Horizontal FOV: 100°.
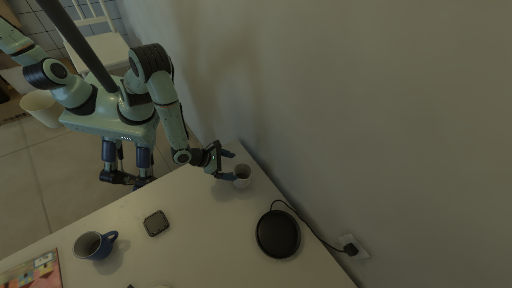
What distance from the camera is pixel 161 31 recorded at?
1.343 meters

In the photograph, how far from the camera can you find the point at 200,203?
0.890m

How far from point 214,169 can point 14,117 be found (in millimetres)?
2104

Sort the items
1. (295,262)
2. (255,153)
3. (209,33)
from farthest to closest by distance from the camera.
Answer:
1. (255,153)
2. (209,33)
3. (295,262)

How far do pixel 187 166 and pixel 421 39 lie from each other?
89.2 cm

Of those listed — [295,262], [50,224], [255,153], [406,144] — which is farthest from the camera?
[50,224]

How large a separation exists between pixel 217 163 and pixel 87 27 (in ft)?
7.266

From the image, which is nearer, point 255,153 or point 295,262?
point 295,262

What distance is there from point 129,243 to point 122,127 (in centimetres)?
48.5

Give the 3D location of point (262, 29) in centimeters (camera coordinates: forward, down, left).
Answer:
(61.4, -32.5, -1.8)

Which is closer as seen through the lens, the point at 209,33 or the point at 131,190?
the point at 209,33

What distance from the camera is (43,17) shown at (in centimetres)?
180.2

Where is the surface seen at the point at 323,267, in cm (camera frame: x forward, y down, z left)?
(82.0, 46.8, -25.6)

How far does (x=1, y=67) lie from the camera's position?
66.28 inches

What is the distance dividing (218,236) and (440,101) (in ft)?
2.552

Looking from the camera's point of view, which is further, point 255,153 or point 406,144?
point 255,153

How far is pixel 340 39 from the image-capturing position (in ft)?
1.456

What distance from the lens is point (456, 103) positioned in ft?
1.113

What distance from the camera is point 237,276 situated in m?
0.766

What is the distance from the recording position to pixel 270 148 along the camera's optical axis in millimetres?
891

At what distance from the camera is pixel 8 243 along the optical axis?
1.337 m

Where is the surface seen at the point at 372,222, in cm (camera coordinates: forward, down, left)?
(60.7, 22.0, -32.7)

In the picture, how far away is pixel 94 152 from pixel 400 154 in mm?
2059
